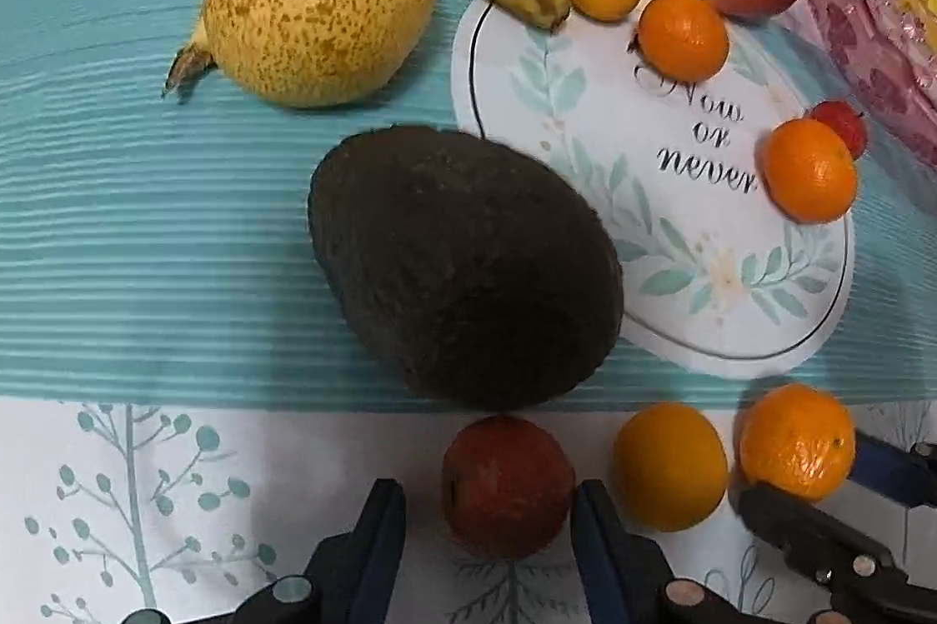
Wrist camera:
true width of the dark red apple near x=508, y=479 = 1 in
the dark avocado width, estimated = 2 in
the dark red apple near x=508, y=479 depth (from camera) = 4 in
